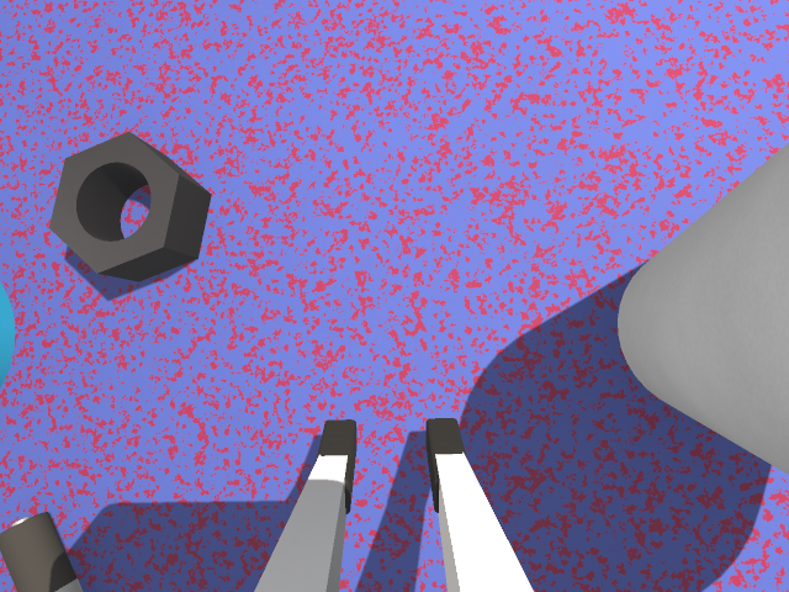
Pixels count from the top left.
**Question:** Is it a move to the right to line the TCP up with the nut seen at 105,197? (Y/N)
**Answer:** N

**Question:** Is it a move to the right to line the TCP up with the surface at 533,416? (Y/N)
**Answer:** Y

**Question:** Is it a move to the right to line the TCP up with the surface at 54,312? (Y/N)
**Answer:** N

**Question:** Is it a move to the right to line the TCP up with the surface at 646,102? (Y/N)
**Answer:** Y

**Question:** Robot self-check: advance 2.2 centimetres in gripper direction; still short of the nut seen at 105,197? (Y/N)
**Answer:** Y

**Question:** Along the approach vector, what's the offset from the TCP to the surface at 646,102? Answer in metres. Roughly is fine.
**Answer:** about 0.04 metres

